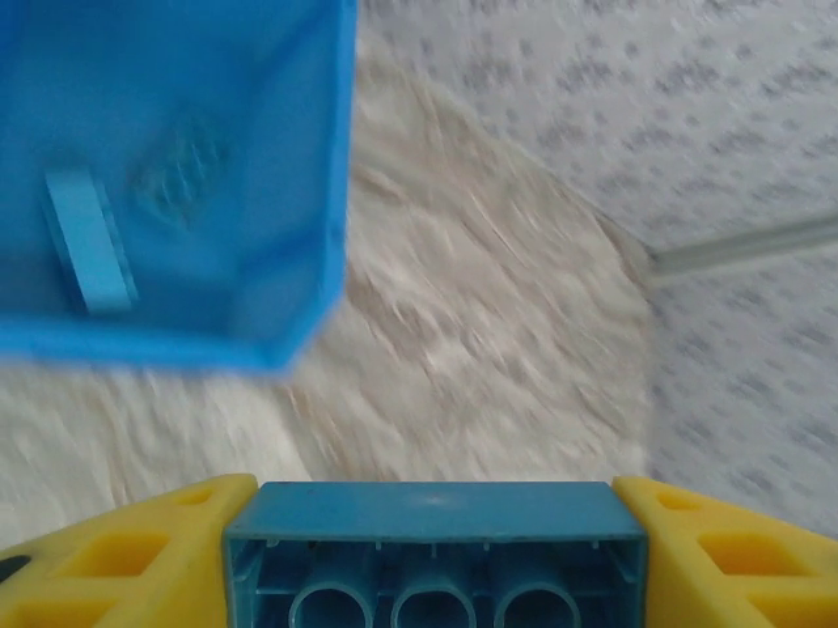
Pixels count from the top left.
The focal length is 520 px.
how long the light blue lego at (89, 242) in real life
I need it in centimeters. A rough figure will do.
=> It measures roughly 7 cm.
